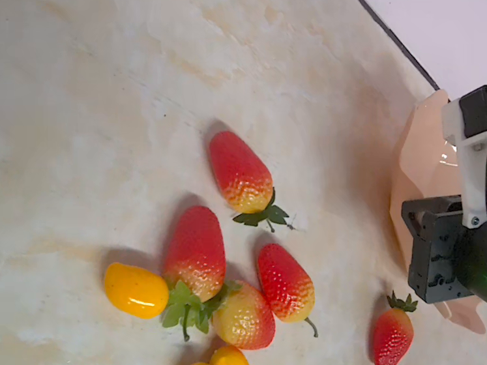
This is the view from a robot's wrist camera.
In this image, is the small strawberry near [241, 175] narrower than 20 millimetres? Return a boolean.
false
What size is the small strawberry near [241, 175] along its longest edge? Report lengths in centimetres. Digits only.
6.7
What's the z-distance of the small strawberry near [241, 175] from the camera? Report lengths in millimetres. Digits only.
303
